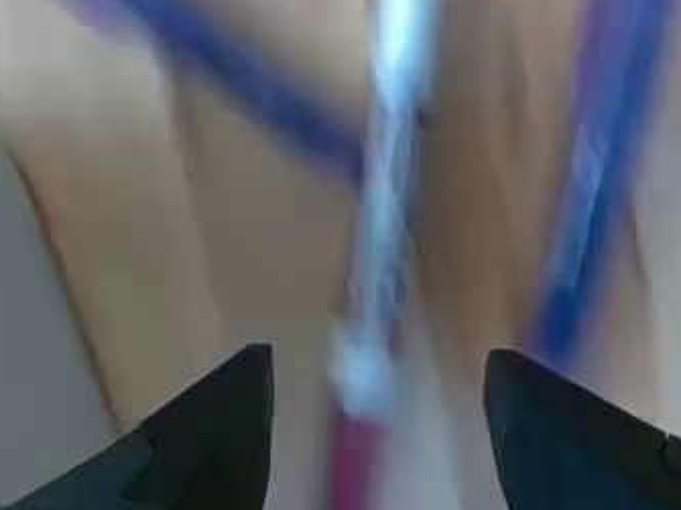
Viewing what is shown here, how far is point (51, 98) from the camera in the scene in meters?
0.139

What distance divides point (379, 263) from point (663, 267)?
5.5 centimetres

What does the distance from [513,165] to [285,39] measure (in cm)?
5.1

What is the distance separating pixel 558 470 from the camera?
3.17 inches

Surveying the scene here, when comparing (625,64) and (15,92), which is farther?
(15,92)

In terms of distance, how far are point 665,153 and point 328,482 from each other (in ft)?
0.305

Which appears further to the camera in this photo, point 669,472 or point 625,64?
point 625,64

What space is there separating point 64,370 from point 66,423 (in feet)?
0.037

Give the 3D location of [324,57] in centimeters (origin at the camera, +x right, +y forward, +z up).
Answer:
(-0.3, 13.0, 3.9)

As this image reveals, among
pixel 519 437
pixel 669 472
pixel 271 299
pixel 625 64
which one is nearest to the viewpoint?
pixel 669 472

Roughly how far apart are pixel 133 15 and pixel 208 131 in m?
0.026

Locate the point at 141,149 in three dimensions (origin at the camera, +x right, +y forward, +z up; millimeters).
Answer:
(-42, 137, 22)

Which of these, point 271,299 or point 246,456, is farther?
point 271,299

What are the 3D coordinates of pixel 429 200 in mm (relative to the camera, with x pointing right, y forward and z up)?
(18, 131, 11)

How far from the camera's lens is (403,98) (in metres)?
0.122

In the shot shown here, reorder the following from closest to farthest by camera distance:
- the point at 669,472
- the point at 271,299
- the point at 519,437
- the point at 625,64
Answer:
the point at 669,472
the point at 519,437
the point at 625,64
the point at 271,299

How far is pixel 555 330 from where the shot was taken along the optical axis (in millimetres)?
127

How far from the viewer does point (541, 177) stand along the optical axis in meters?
0.128

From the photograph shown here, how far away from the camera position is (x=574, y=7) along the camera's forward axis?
4.83 inches

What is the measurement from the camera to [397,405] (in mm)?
137

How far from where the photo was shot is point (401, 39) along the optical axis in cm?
12.0

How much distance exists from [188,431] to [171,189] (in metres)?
0.076

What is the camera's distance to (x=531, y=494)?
0.289 ft
